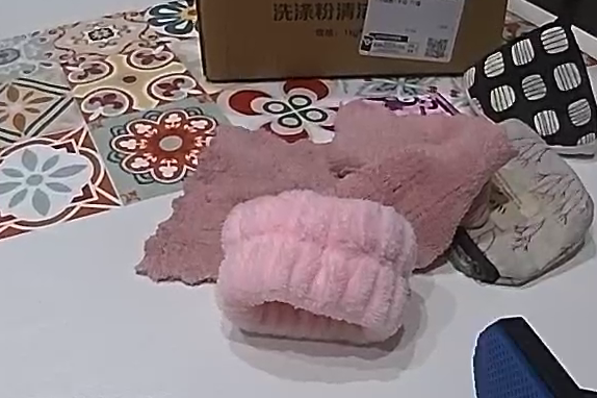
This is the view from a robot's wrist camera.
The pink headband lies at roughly two hundred forty-seven millimetres from the camera.
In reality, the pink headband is eighty millimetres wide.
